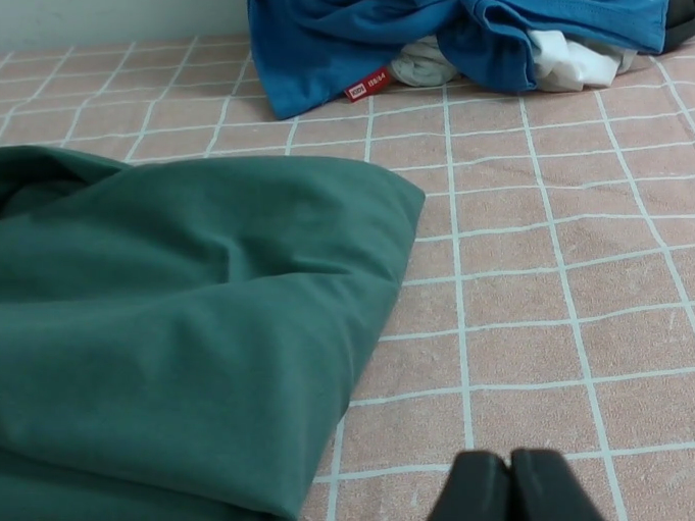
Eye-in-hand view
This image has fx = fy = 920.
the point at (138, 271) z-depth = 41 cm
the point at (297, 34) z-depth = 61 cm
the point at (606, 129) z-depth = 54 cm
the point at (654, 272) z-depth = 40 cm
